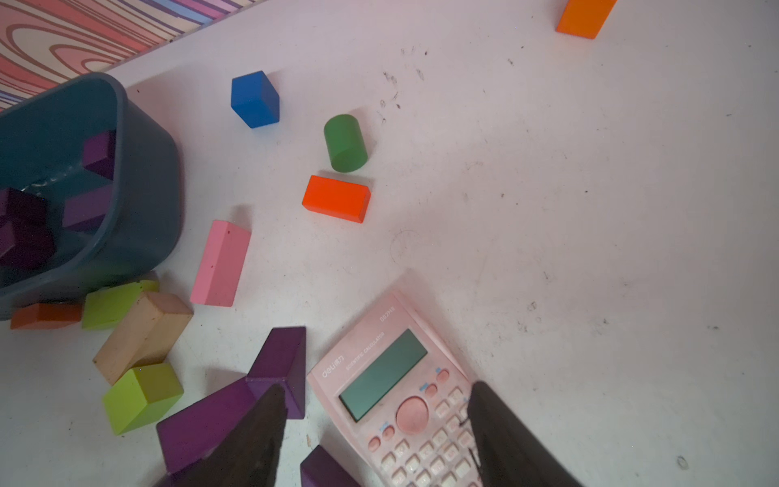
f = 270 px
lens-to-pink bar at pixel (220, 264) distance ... 8.3 inches
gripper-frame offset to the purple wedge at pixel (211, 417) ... Left 4.4 inches, then down 3.7 inches, then forward 2.1 inches
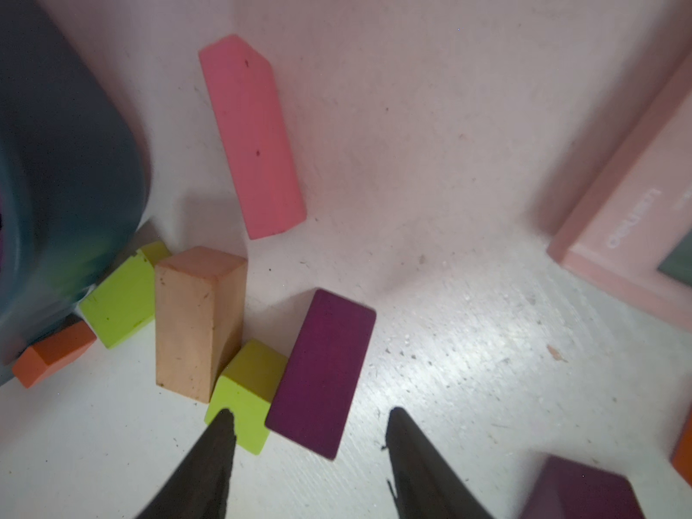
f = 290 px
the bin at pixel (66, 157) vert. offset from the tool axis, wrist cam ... Up 2.9 inches
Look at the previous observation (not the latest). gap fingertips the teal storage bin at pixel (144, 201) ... 9.1 inches
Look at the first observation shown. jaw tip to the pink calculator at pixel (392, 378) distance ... 3.4 inches
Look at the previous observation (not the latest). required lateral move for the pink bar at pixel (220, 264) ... Left
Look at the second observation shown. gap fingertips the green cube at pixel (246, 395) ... 1.7 inches
